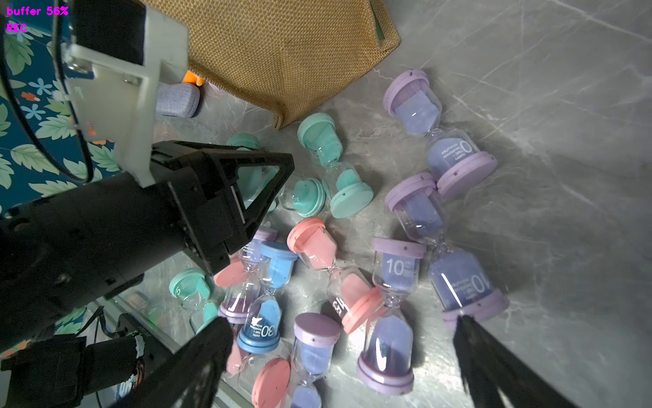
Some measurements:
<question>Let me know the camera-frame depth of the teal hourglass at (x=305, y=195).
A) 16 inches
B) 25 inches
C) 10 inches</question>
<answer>C)</answer>
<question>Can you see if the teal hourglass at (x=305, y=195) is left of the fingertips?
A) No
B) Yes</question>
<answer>B)</answer>
